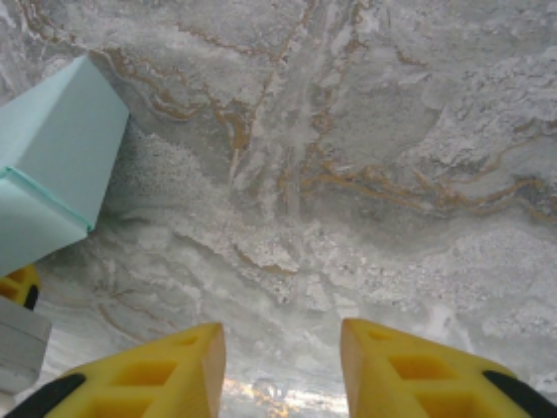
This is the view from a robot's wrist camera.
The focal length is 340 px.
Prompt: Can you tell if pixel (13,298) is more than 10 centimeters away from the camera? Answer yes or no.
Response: yes

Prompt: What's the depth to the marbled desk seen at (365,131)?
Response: 18.3 centimeters

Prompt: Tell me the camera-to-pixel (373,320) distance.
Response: 17.9 centimeters

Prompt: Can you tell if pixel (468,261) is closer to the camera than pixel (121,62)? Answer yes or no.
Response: yes

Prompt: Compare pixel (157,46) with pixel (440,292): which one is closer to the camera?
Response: pixel (440,292)

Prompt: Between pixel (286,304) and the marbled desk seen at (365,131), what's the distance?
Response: 10.5 centimeters

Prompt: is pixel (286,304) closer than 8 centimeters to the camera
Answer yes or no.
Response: no

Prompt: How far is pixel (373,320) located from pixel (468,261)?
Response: 5.6 centimeters

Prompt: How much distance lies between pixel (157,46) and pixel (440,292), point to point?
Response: 22.2 centimeters

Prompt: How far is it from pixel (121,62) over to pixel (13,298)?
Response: 15.6 centimeters

